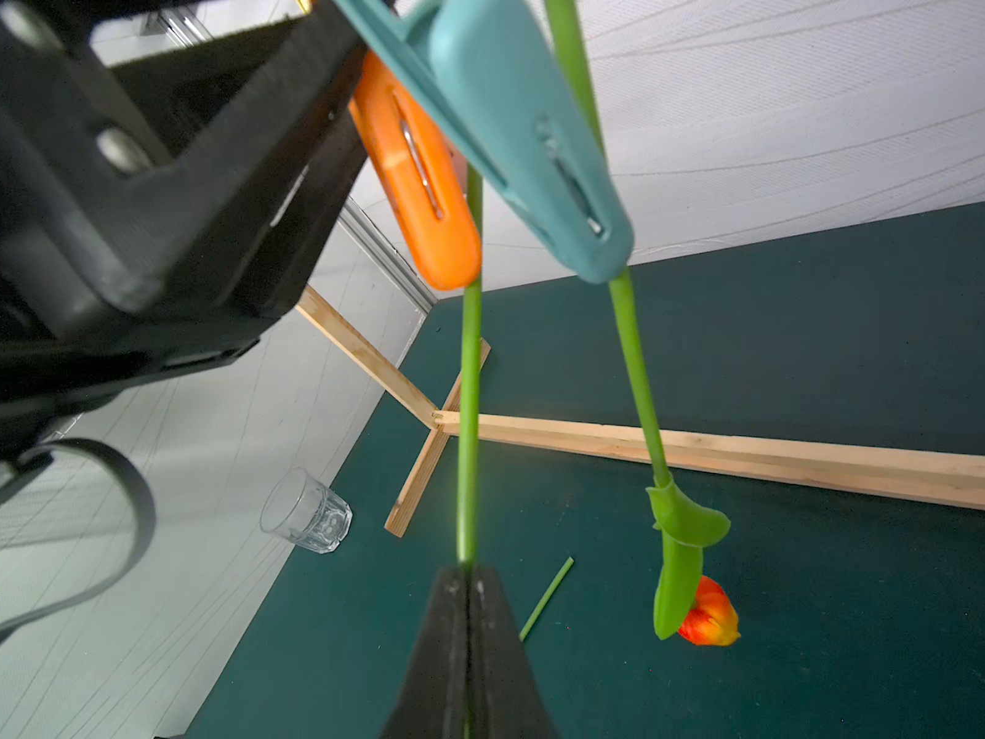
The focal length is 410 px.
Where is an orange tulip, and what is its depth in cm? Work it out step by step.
Position in the image: (710, 624)
Edges: (703, 645), (725, 594)
Span in pixels = sqrt((725 - 703)^2 + (645 - 594)^2) = 56 px
Real span ≈ 3.2 cm
Depth = focal length * real span / span in pixels = 410 * 3.2 / 56 = 23.4 cm
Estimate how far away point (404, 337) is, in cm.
81.8
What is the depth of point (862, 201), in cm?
39.0
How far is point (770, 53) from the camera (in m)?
0.354
